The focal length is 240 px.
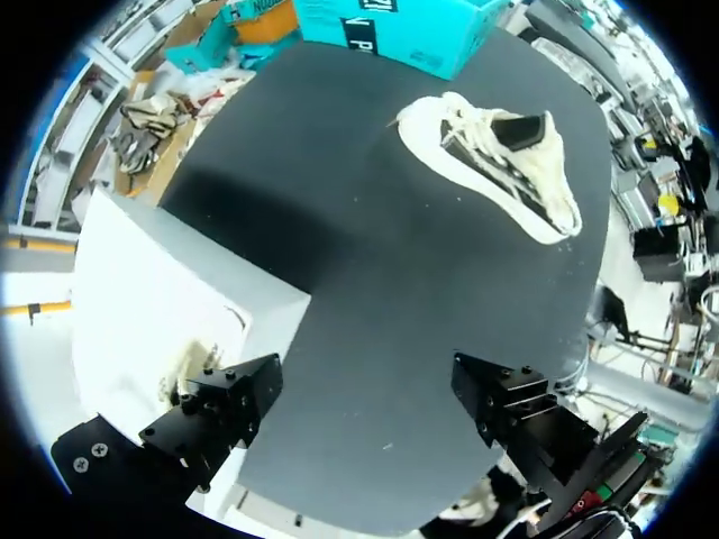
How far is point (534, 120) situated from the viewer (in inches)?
5.42

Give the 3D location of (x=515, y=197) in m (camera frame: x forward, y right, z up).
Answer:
(0.216, 0.160, 0.090)

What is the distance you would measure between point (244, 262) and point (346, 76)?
30.2 cm

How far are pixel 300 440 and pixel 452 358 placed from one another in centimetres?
22.6

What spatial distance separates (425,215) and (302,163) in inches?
6.26

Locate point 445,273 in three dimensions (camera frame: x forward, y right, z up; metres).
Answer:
(0.258, 0.084, 0.006)

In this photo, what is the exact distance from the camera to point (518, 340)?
26.1 centimetres

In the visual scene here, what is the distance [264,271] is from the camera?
0.252 meters

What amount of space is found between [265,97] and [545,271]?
47.8cm

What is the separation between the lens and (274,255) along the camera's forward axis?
0.834 ft

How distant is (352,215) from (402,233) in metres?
0.059

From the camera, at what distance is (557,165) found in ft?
0.629

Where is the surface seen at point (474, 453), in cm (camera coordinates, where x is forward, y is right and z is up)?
(26.1, 15.8, -26.5)

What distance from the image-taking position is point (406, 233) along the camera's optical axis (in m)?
0.258

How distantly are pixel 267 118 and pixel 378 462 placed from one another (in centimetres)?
50.3

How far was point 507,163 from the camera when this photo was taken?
0.179 meters

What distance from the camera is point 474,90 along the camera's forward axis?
261mm

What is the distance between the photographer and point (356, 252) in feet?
0.841
